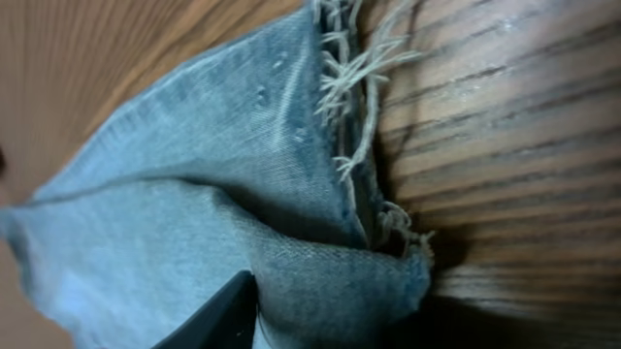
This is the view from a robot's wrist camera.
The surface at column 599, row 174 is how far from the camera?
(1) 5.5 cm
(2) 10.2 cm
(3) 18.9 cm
(1)
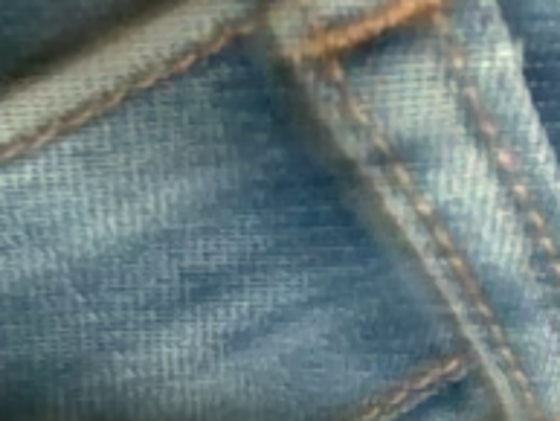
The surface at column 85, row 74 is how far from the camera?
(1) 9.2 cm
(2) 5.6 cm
(1)
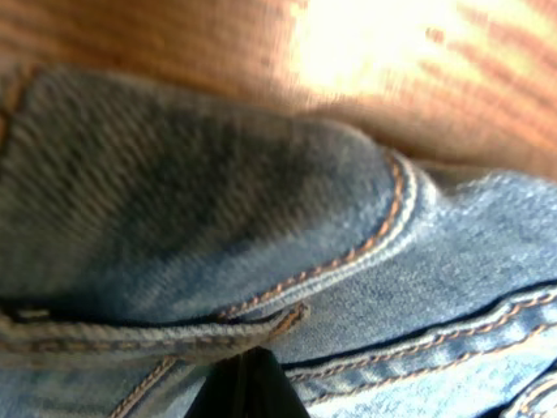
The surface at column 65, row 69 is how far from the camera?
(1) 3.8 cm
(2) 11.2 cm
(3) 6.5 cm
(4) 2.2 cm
(3)
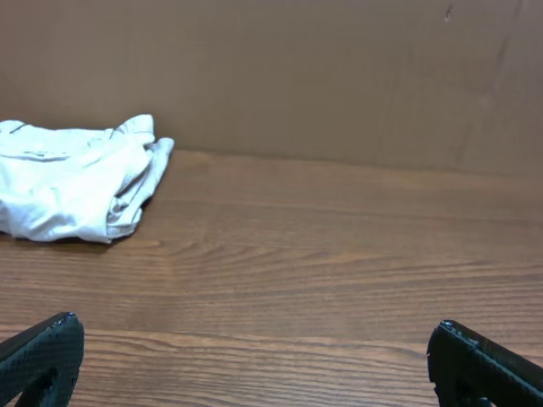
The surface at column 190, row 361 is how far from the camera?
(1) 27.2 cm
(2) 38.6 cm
(1)
